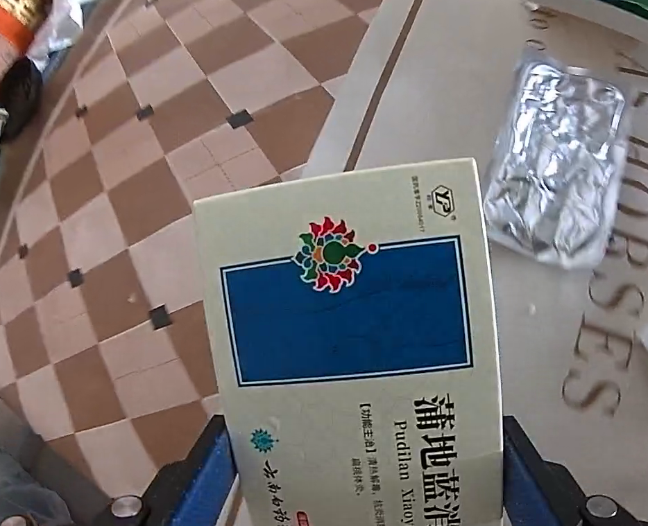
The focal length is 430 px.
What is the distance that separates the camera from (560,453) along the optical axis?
5.77 inches

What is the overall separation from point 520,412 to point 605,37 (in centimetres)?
21.8

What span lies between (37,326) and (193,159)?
0.172m

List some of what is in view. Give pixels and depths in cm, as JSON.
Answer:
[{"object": "checkered round table", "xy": [165, 129], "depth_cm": 25.9}, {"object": "foil blister sheet", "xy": [560, 156], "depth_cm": 17.7}, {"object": "blue panel", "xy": [359, 351], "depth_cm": 9.6}]

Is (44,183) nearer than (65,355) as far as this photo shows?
No

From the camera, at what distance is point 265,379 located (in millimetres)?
102

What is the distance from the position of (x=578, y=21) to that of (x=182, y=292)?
280 mm

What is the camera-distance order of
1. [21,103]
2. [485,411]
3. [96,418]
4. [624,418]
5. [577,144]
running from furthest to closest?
[21,103]
[96,418]
[577,144]
[624,418]
[485,411]

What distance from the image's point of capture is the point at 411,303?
0.094m

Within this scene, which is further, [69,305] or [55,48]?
[55,48]

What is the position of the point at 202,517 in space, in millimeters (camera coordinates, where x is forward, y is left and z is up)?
(77, 28, -54)

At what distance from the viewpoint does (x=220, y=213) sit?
0.106 metres

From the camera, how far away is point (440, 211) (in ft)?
0.302

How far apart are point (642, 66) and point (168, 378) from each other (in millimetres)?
320

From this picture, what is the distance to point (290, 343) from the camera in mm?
100

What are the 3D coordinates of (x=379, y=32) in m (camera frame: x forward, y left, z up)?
(0.226, -0.030, 0.139)

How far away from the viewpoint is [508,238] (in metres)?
0.176

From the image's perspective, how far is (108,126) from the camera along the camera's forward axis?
0.283 meters
